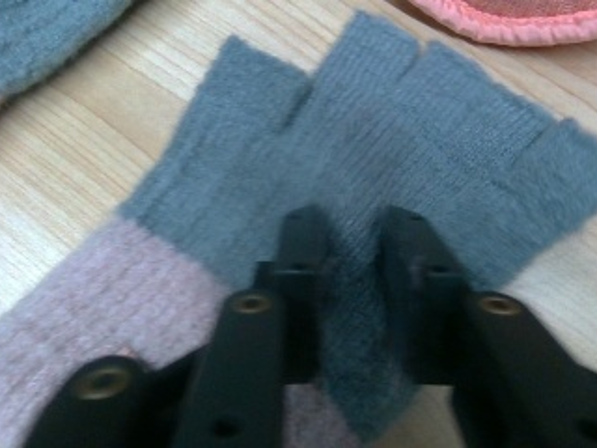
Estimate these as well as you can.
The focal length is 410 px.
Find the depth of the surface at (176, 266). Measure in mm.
96
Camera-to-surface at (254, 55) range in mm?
115
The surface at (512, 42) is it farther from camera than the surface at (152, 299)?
yes
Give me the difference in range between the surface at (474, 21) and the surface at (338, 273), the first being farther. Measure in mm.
35
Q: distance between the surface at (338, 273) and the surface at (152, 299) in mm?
43
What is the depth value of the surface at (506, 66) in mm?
135
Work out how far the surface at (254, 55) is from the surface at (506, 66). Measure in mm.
86
